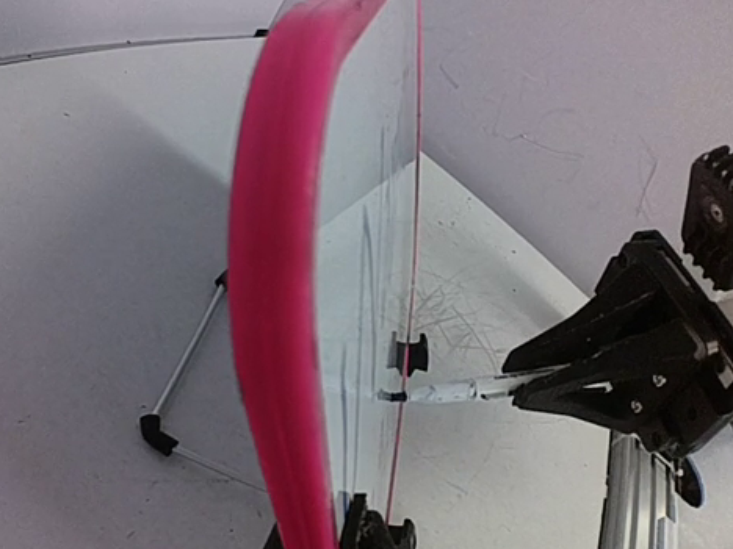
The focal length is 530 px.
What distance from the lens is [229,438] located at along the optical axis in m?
0.296

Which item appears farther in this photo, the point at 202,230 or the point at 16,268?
the point at 202,230

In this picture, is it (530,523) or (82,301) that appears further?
(530,523)

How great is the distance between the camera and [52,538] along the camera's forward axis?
20.0 cm

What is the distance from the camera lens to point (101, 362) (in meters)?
0.281

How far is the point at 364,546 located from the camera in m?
0.079

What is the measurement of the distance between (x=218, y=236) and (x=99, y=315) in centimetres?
13.2

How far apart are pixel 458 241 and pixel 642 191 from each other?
30.9cm

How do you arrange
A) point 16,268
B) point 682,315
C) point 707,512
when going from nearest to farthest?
point 682,315
point 16,268
point 707,512

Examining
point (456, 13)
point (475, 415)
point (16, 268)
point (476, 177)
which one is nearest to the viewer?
point (16, 268)

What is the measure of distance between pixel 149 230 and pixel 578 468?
432 mm

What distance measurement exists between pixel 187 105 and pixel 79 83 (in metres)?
0.119

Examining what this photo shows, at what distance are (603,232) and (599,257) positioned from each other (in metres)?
0.042

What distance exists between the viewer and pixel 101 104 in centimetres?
44.3

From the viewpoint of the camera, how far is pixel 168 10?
592 mm

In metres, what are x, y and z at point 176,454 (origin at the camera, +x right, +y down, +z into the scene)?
(-0.104, 0.100, 0.271)

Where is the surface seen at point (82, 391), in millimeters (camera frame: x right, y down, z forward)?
(-156, 66, 261)

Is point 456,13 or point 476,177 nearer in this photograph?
point 456,13

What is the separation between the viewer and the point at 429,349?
0.462 m

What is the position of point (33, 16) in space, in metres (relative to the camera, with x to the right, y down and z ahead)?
(-0.336, -0.263, 0.424)

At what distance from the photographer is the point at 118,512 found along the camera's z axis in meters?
0.229

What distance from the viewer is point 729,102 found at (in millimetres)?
597

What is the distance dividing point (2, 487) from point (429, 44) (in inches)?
29.71
